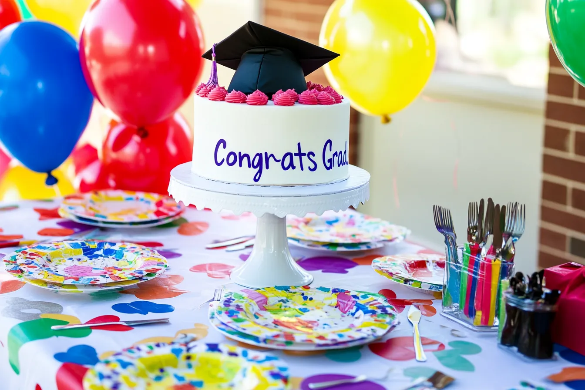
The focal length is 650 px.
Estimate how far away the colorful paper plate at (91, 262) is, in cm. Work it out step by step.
Endpoints: (13, 261), (166, 261)
Actual span ≈ 30.7 cm
Span in pixels = 166 - 13 = 153 px
Distance = focal length × actual span / span in pixels = 650 × 30.7 / 153 = 130.4 cm
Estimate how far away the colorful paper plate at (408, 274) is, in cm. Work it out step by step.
Endpoints: (371, 265), (444, 273)
Actual span ≈ 14.8 cm
Span in pixels = √((444 - 371)² + (273 - 265)²) = 73 px
Distance = focal length × actual span / span in pixels = 650 × 14.8 / 73 = 131.8 cm
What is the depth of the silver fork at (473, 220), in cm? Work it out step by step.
Endpoints: (472, 201), (472, 243)
Actual span ≈ 6.8 cm
Span in pixels = 243 - 201 = 42 px
Distance = focal length × actual span / span in pixels = 650 × 6.8 / 42 = 105.2 cm
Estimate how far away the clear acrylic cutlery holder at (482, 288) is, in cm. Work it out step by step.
Endpoints: (487, 254), (467, 327)
Actual span ≈ 12.1 cm
Span in pixels = √((487 - 467)² + (327 - 254)²) = 76 px
Distance = focal length × actual span / span in pixels = 650 × 12.1 / 76 = 103.5 cm
